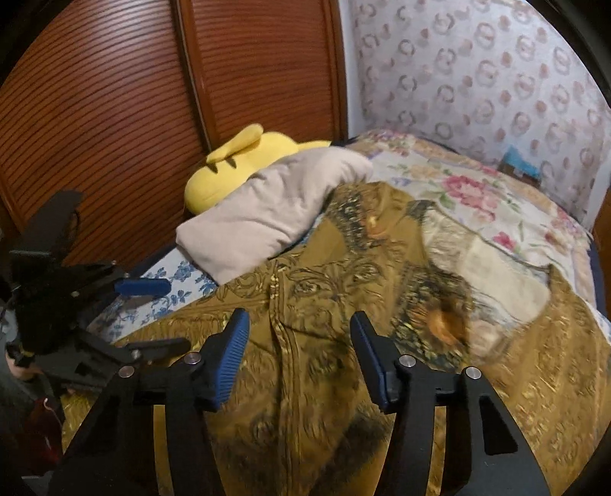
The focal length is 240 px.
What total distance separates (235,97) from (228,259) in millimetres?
692

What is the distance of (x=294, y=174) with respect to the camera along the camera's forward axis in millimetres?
274

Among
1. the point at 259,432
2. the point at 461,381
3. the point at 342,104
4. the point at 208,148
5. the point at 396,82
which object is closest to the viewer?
the point at 461,381

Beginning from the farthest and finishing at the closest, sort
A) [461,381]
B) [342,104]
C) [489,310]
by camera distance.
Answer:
[342,104]
[489,310]
[461,381]

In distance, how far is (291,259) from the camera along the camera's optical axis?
0.680 feet

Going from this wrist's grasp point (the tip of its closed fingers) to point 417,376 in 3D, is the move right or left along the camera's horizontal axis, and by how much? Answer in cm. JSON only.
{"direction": "right", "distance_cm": 3.9}

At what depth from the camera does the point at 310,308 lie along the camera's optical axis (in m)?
0.159

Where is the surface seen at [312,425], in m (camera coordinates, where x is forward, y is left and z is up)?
(0.101, -0.007, -0.092)

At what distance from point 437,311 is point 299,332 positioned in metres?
0.108

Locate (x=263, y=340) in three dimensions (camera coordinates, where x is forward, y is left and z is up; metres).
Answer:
(0.162, 0.026, -0.063)

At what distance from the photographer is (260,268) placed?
0.669 ft

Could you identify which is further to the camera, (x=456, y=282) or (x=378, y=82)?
(x=378, y=82)

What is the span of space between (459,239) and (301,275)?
173mm

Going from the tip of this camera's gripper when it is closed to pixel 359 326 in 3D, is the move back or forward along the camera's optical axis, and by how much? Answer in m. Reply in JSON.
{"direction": "back", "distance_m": 0.026}

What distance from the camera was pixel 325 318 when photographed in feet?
0.492

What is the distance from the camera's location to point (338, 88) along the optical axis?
3.120 feet

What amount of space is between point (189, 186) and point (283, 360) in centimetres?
58.9

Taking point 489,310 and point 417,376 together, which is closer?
point 417,376

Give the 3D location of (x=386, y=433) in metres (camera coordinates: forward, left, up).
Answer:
(0.103, -0.053, -0.109)

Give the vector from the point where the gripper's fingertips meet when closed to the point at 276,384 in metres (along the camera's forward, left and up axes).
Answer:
(0.010, 0.016, -0.052)

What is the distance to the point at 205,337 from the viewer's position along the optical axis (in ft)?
0.566

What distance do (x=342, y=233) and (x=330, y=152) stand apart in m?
0.129

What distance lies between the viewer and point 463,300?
149 millimetres

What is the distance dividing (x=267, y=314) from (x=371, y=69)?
2115 mm

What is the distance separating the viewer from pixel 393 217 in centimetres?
23.8

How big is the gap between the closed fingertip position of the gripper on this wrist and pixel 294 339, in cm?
2.5

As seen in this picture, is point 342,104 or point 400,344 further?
point 342,104
